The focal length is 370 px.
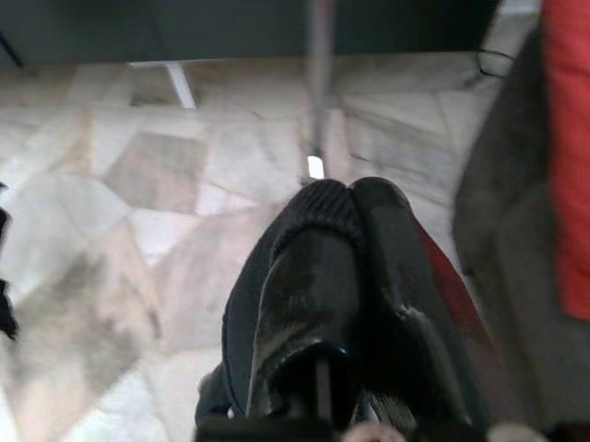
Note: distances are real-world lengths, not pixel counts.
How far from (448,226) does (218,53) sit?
68.1cm

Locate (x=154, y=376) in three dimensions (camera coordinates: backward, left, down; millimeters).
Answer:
(-736, 277, 314)

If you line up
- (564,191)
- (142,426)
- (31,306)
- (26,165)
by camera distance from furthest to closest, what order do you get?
(26,165) > (31,306) > (142,426) > (564,191)

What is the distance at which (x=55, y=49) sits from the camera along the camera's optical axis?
0.91 metres

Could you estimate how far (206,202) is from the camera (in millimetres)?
952

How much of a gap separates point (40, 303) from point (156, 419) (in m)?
0.39

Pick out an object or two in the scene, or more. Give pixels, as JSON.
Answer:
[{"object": "red strip", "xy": [443, 276]}]

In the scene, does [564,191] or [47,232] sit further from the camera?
[47,232]

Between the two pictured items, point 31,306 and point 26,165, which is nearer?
point 31,306

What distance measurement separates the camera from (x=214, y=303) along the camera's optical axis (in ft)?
2.66

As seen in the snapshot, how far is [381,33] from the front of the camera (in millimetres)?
853

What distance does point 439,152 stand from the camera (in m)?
0.99

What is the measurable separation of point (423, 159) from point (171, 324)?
0.73m

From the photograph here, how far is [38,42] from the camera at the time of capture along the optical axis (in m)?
0.89

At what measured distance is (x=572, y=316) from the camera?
39.6 cm

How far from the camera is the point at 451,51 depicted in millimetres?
883

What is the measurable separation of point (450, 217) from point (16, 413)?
98.2 cm

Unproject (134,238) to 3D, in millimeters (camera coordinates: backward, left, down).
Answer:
(-907, 390, 53)
